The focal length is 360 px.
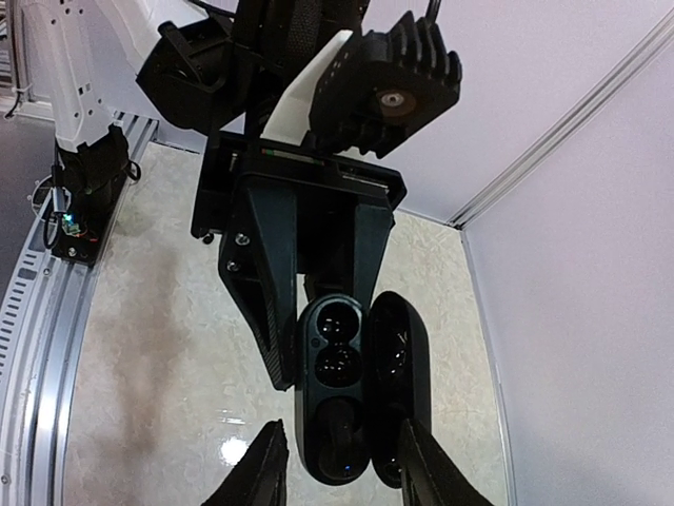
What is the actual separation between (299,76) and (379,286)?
526 millimetres

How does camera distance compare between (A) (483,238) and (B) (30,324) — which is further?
(A) (483,238)

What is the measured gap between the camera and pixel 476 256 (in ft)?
2.677

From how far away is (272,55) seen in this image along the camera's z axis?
176mm

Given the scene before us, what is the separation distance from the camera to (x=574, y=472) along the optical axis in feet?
1.471

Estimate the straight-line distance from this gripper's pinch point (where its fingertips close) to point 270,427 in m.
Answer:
0.022

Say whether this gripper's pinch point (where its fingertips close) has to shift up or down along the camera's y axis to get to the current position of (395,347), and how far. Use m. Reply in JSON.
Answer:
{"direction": "up", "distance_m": 0.023}

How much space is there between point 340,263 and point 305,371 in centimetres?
6.2

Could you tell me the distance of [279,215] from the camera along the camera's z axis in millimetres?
139

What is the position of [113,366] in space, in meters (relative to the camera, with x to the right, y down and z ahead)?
(-0.278, 0.141, 0.368)

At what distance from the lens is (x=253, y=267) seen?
6.36 inches

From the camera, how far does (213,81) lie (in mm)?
209

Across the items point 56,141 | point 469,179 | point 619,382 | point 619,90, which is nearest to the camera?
point 56,141

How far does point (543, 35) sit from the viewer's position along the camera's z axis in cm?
45.9

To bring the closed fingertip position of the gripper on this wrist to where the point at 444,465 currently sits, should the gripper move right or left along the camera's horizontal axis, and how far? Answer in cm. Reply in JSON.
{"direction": "right", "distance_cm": 2.2}

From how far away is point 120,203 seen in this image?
479 mm

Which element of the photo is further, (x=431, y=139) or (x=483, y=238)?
(x=483, y=238)

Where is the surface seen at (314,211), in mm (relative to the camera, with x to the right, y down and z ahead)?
(-11, -18, 164)

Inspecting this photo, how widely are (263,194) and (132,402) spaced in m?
0.371

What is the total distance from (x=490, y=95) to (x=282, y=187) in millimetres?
585

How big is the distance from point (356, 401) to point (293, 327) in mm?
35

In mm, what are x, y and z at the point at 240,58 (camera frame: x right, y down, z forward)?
(-60, -119, 194)

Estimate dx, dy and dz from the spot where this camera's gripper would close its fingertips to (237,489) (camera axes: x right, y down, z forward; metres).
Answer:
(-0.022, -0.005, -0.034)

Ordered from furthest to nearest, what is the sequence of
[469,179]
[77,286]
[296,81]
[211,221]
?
[469,179]
[77,286]
[211,221]
[296,81]

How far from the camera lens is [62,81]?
26.5 cm

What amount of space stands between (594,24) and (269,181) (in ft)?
2.148

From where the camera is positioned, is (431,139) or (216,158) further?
(431,139)
